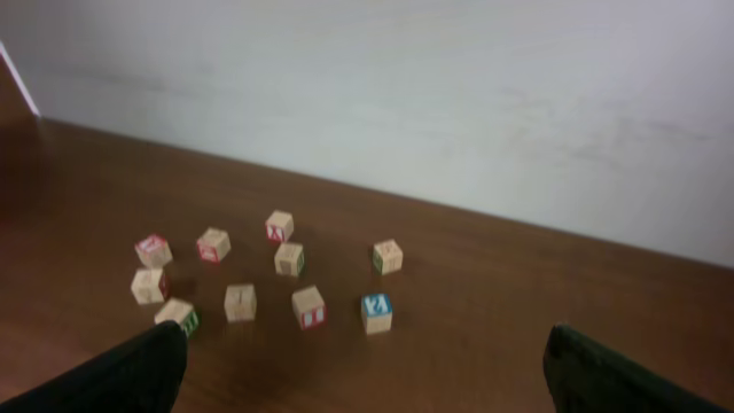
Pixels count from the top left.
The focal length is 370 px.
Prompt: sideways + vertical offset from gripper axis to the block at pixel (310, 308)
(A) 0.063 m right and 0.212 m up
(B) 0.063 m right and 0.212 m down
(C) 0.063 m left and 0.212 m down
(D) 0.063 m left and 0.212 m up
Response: (C)

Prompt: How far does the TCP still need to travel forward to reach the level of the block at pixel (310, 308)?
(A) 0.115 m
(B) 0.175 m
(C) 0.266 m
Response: (C)

